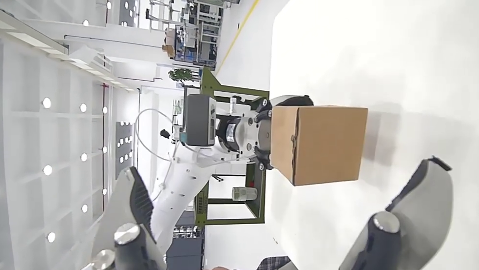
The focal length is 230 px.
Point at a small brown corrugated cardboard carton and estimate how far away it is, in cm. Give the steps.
Position in the image: (316, 145)
Edges: (319, 106), (319, 183)
Size in the image = 183 − 106 = 77 px
True size ≈ 8.3 cm
Depth = focal length × true size / size in the image = 230 × 8.3 / 77 = 24.8 cm
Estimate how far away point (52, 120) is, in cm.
457.7
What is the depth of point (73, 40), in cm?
457.6
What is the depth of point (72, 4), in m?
4.66
